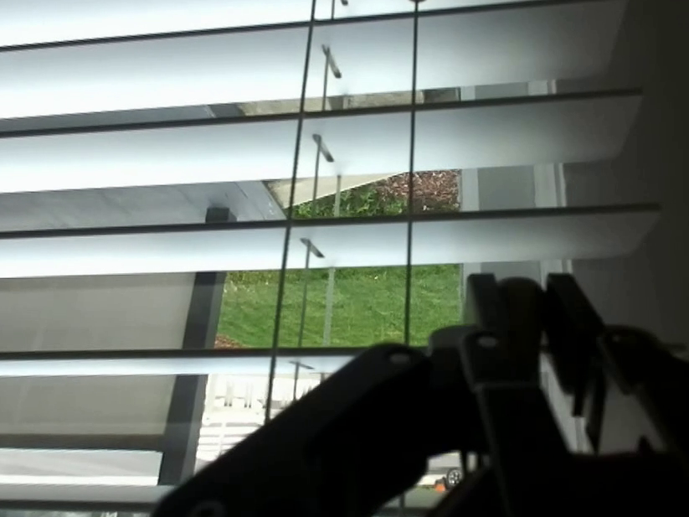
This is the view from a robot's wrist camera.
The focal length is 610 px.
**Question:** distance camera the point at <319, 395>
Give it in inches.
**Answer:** 4.3 in

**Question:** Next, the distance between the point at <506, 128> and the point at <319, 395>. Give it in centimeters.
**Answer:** 12.9 cm

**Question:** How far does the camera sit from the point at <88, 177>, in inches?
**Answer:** 9.9 in

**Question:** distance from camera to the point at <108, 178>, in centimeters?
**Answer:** 25.1 cm

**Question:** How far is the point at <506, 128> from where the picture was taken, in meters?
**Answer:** 0.202 m

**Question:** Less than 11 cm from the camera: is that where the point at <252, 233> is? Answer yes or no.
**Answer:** No

